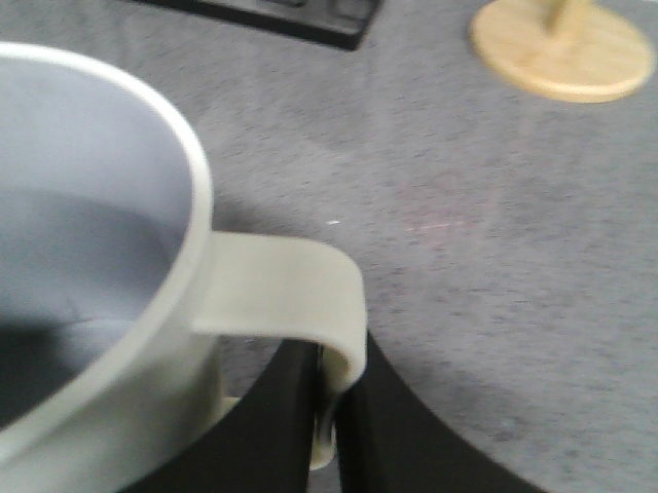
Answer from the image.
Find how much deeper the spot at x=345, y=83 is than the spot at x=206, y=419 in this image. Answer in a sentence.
I'd say 10.2 in.

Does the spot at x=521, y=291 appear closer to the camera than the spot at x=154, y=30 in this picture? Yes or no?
yes

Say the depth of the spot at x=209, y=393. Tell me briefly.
Estimated at 4.1 in.

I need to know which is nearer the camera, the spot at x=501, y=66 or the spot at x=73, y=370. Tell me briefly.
Going with the spot at x=73, y=370.

